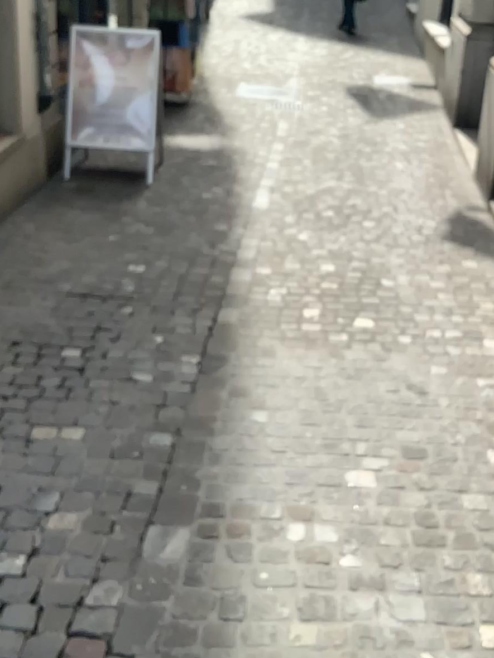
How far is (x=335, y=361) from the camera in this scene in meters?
3.92

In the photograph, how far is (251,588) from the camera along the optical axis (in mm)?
2547

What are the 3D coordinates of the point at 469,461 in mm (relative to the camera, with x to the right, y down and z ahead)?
(784, 470, 3187)

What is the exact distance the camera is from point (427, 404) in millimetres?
3587

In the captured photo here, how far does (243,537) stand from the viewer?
109 inches

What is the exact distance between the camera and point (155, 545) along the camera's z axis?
2.71m

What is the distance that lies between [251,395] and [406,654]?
4.86 ft

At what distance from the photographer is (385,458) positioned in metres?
3.21

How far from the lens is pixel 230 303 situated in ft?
14.8

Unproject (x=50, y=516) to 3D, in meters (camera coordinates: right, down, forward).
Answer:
(-0.59, 0.57, 2.82)

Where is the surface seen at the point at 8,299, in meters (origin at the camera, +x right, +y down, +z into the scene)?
(-1.16, -0.15, 4.47)

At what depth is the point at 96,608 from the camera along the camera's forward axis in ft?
8.07

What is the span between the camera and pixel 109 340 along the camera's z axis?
13.3 feet
